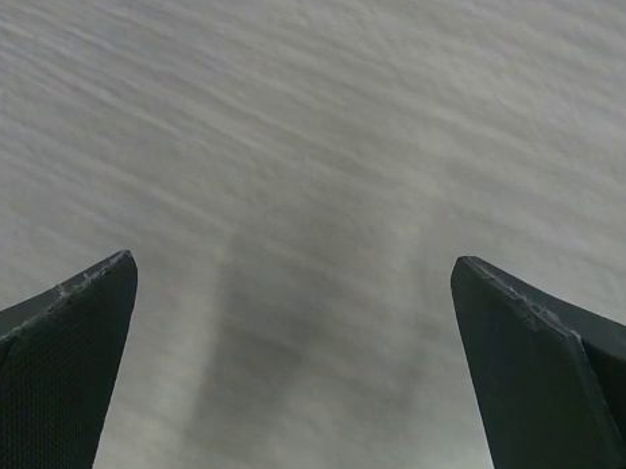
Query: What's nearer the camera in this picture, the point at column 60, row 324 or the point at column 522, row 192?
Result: The closer one is the point at column 60, row 324.
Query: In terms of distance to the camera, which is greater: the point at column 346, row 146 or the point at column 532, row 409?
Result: The more distant is the point at column 346, row 146.
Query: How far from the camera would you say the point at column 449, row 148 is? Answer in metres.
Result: 0.205 m, roughly.
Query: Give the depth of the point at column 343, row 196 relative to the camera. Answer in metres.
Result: It's about 0.203 m away.
